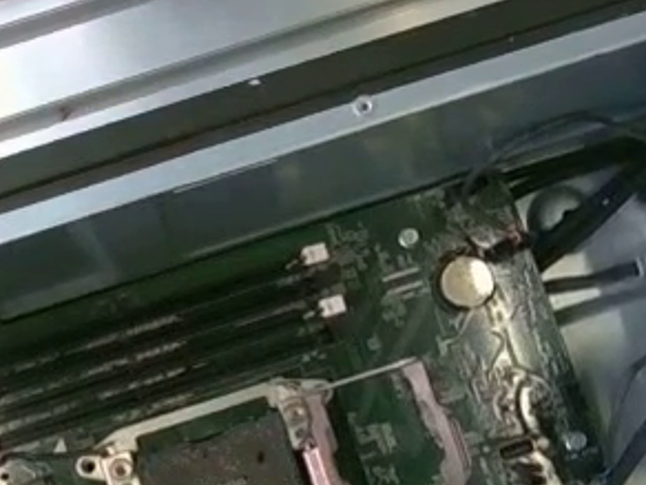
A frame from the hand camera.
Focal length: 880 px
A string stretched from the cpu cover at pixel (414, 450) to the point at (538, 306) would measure 7.4 cm.
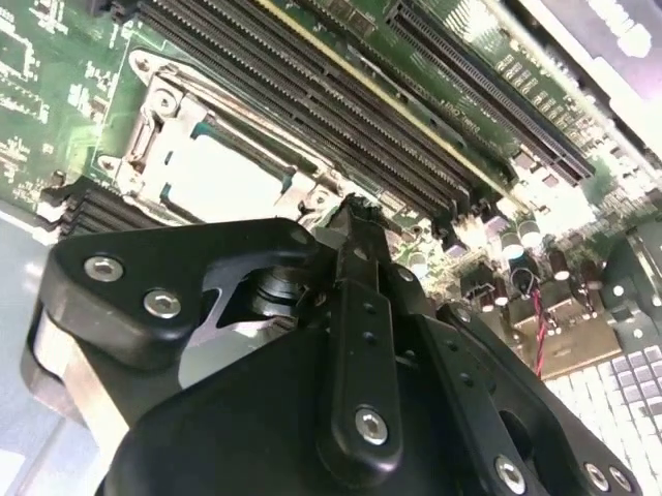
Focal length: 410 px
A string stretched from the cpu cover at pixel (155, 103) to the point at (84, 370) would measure 11.2 cm.
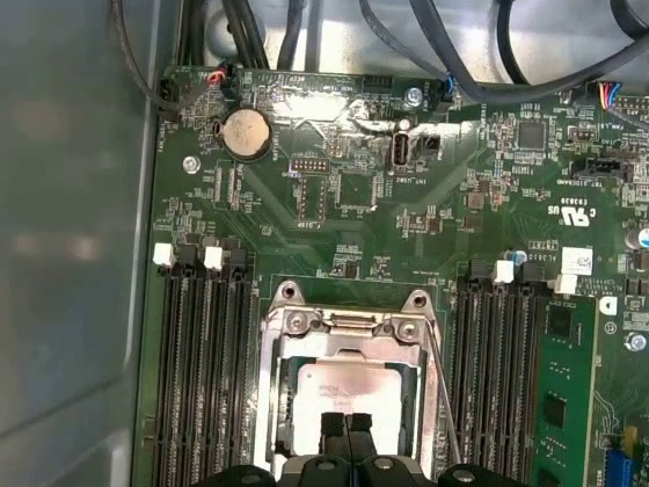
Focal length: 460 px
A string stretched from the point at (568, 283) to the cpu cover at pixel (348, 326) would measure 8.7 cm.
